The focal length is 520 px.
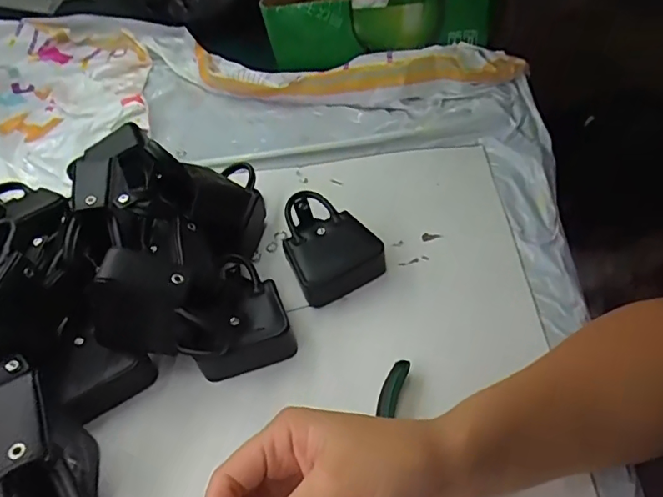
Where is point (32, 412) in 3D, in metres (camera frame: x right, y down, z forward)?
(-0.165, 0.090, 0.289)

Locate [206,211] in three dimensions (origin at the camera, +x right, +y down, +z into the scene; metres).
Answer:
(-0.105, -0.031, 0.439)

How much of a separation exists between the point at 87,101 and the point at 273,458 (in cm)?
66.6

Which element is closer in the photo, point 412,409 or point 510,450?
point 510,450

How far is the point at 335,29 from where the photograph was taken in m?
0.689

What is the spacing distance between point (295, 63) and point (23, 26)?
1.630ft

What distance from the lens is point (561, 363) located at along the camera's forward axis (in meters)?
0.314

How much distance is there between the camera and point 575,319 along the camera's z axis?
403mm

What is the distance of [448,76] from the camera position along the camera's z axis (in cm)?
62.0

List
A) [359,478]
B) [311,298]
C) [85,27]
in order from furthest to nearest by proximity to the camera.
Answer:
[85,27]
[311,298]
[359,478]

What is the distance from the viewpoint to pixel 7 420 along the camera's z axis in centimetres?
28.6

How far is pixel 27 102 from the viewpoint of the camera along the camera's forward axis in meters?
0.760

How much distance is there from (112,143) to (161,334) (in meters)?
0.262

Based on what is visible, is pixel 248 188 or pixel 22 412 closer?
pixel 22 412

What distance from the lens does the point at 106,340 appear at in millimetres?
392

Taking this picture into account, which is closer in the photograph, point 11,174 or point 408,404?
point 408,404

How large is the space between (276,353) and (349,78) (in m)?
0.372

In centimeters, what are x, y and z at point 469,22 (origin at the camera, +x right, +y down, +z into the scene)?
(19.5, -31.9, 74.0)

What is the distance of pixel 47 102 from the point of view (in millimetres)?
765

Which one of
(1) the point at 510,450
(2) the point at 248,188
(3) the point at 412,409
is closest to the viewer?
(1) the point at 510,450

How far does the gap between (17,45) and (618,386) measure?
988mm

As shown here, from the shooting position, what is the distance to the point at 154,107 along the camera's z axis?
735 millimetres

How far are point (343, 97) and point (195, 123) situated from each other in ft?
0.645
